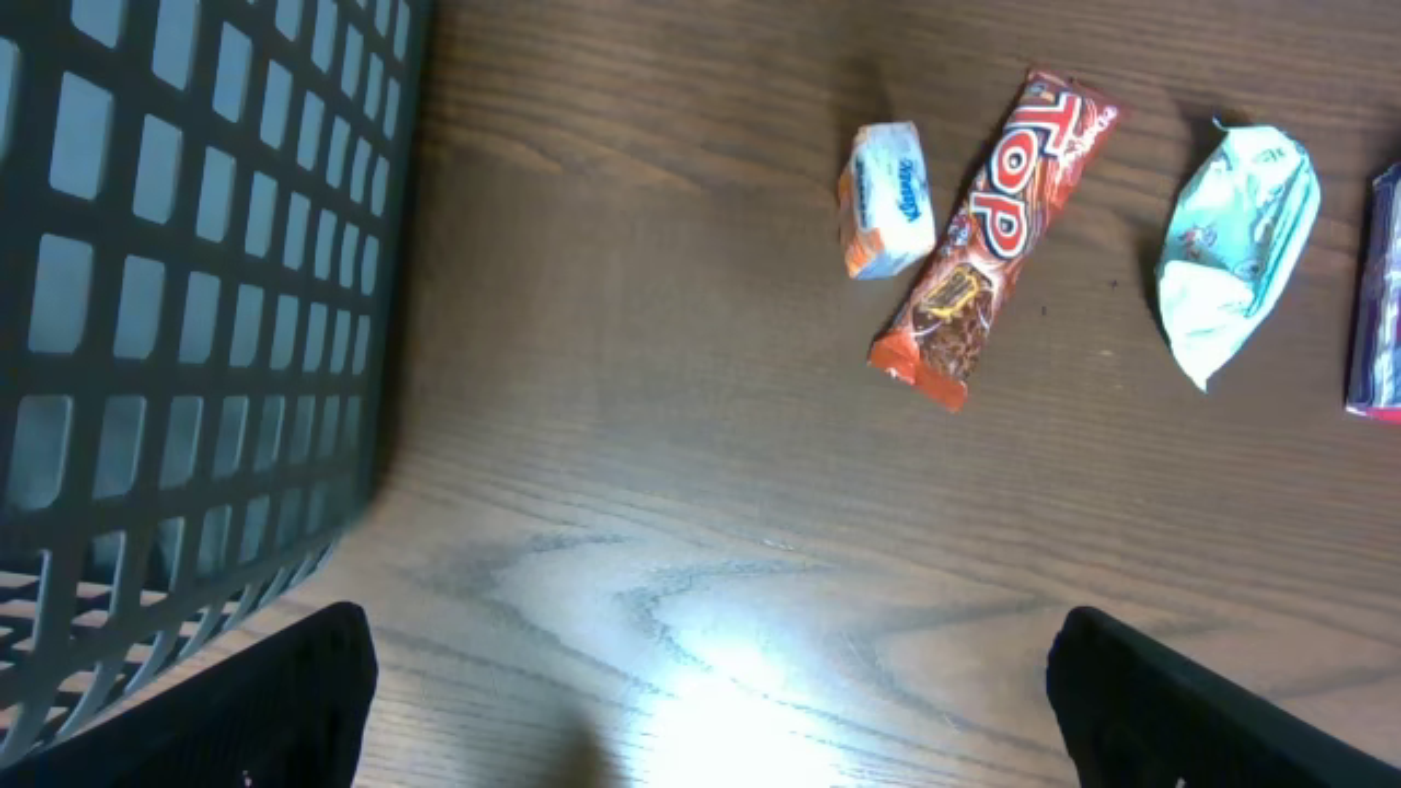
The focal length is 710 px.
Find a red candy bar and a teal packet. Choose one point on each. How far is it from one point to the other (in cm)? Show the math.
Red candy bar: pixel (927, 349), depth ≈ 34.0 cm
Teal packet: pixel (1248, 200), depth ≈ 31.8 cm
Difference in the image plane ≈ 15.4 cm
Depth difference = 34.0 - 31.8 = 2.2 cm
Distance = √(difference in the image plane² + depth difference²) = √(15.4² + 2.2²) = 15.6 cm
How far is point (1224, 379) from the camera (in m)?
0.355
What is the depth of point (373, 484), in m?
0.369
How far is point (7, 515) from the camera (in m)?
0.147
